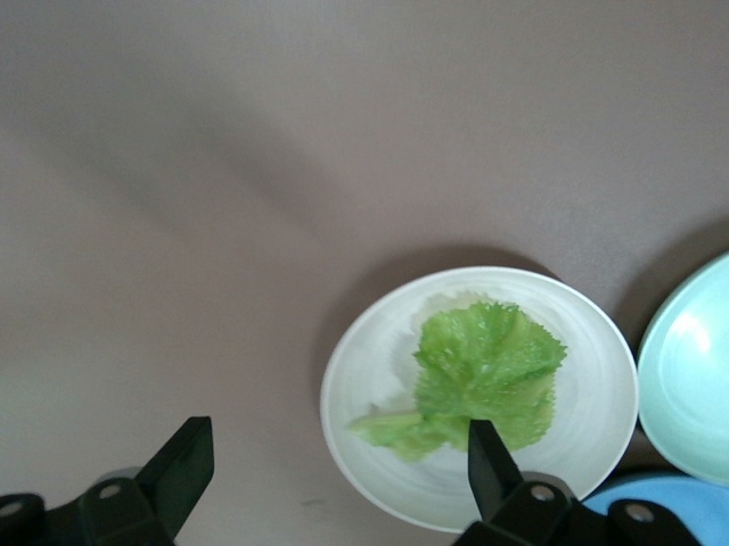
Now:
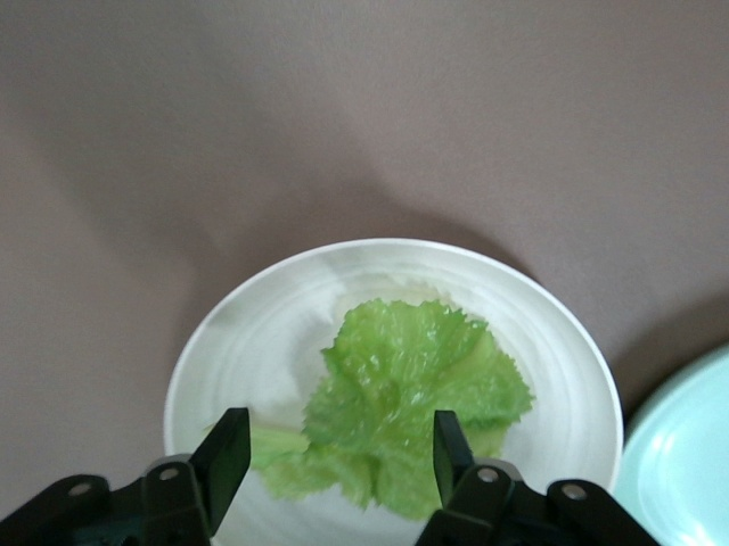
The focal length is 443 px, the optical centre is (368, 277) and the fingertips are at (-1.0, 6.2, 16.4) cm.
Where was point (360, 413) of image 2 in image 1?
[449, 388]
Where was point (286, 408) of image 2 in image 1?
[397, 399]
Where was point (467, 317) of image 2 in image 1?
[503, 306]
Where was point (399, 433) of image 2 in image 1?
[479, 395]
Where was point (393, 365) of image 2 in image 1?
[462, 351]
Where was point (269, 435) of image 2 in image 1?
[391, 419]
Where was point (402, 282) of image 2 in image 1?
[453, 295]
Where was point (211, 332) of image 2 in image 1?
[337, 364]
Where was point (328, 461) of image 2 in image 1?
[437, 426]
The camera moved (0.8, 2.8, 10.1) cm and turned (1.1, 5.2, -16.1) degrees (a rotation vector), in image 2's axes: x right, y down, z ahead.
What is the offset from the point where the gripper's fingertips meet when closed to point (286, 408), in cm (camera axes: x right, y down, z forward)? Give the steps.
Match in image 1: (397, 399)
Lens distortion: small
Corrected for the turn = (397, 399) rotated by (-1.1, -5.2, 16.1) degrees = (321, 406)
Shift in x = 321 - 286 = 35 px
Pixels from centre = 321 - 368 = -47 px
Depth = (focal length * move right - pixels from centre * move ahead) / shift = (443 * 0.8 - (-47) * 10.1) / 35 = (354.4 - (-474.7)) / 35 = 829.1 / 35 = 23.7 cm
Right of the camera = (x - centre x) * depth / focal length = (286 - 368) * 23.7 / 443 = -4.4 cm
Down from the camera = (y - centre y) * depth / focal length = (408 - 277) * 23.7 / 443 = 7.0 cm
Offset = (right, down, depth) - fingertips = (-4.4, 7.0, 23.7) - (-1.0, 6.2, 16.4) = (-3.4, 0.8, 7.3) cm
Is that point where the fingertips would close? no
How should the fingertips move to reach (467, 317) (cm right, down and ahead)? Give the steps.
Match in image 1: (503, 306)
Lens distortion: small
Corrected for the turn = (503, 306) rotated by (-1.1, -5.2, 16.1) degrees = (447, 344)
Shift in y = 344 - 317 = 27 px
Pixels from centre = 344 - 277 = 67 px
Depth = (focal length * move down - pixels from centre * move ahead) / shift = (443 * 2.8 - 67 * 10.1) / 27 = (1240.4 - 676.7) / 27 = 563.7 / 27 = 20.9 cm
Right of the camera = (x - centre x) * depth / focal length = (467 - 368) * 20.9 / 443 = 4.7 cm
Down from the camera = (y - centre y) * depth / focal length = (317 - 277) * 20.9 / 443 = 1.9 cm
Offset = (right, down, depth) - fingertips = (4.7, 1.9, 20.9) - (-1.0, 6.2, 16.4) = (5.7, -4.3, 4.5) cm
Is that point where the fingertips would close? no
